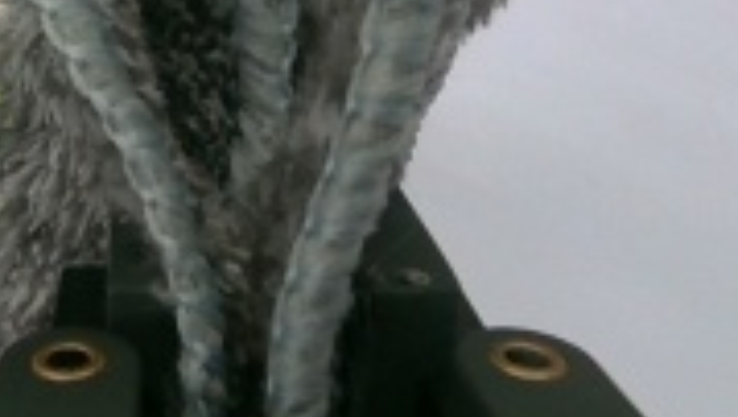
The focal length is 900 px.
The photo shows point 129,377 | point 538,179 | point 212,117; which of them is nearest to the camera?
point 129,377

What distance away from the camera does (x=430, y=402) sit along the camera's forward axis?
0.08 m

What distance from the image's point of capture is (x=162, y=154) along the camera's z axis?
83 mm

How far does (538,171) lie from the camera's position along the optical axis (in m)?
0.25

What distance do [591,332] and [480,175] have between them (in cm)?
5.0

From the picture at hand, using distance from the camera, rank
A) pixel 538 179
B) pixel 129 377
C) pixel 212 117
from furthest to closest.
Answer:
pixel 538 179 > pixel 212 117 > pixel 129 377

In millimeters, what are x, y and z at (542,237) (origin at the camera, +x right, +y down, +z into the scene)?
(43, 7, 245)

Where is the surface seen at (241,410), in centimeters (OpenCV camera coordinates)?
(-1.2, 1.8, 8.2)

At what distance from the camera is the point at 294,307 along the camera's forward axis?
8.0 centimetres

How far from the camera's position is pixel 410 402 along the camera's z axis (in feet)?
0.27

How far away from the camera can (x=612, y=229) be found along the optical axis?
0.797ft

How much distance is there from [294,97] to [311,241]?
17mm

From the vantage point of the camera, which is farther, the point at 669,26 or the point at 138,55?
the point at 669,26

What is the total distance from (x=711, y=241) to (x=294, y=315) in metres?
0.18

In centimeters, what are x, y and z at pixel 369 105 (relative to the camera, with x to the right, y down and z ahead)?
(0.0, -0.9, 7.8)

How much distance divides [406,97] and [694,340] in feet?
0.56

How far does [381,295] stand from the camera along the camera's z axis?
79 millimetres

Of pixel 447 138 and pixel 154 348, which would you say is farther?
pixel 447 138

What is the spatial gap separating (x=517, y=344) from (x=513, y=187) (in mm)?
174

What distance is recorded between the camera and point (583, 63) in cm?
26.2

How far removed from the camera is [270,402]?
0.264ft
